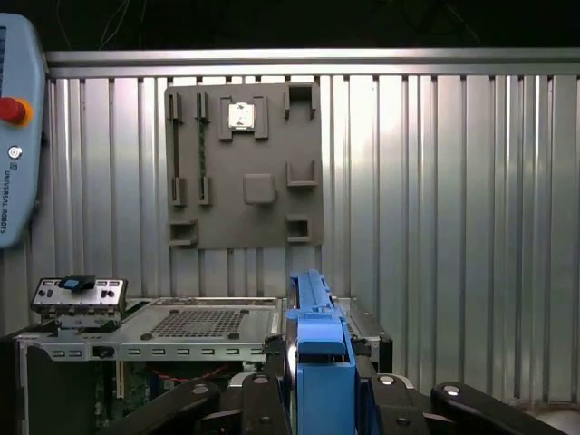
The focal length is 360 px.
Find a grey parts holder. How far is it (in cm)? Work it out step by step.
Location: (245, 154)
Opposite edges: (242, 85), (246, 247)
Size in the image = √((246 − 242)² + (247 − 85)²) = 162 px
True size ≈ 21.3 cm
Distance = focal length × true size / size in the image = 360 × 21.3 / 162 = 47.3 cm
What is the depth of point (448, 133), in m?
0.48
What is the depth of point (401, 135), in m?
0.48
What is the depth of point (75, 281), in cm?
35.0
